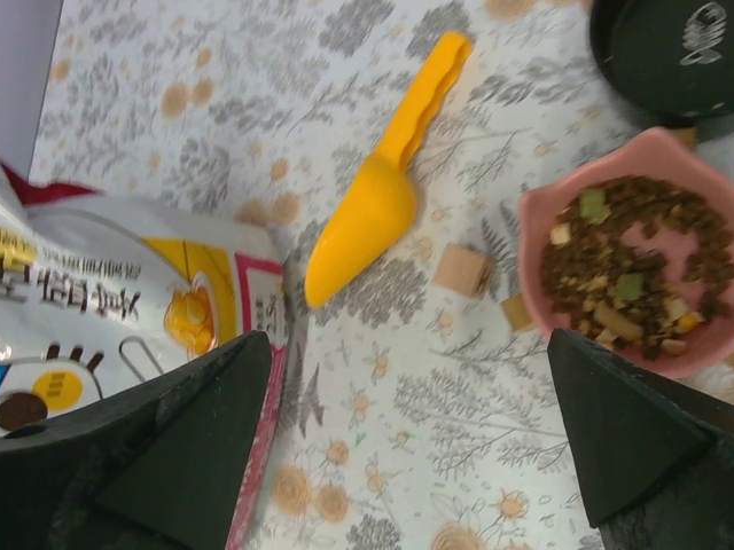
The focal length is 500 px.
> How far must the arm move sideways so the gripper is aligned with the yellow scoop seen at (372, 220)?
1.1 inches to the left.
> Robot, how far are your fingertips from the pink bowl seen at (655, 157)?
7.8 inches.
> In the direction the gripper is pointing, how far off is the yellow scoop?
6.7 inches.
